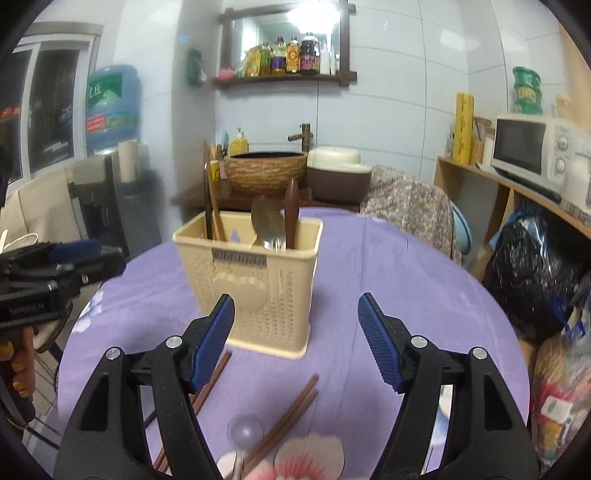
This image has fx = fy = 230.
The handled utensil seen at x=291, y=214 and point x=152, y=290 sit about 11.7 inches from each other.
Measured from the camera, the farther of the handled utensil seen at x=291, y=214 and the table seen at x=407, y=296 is the table.
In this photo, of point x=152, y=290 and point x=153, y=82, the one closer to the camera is point x=152, y=290.
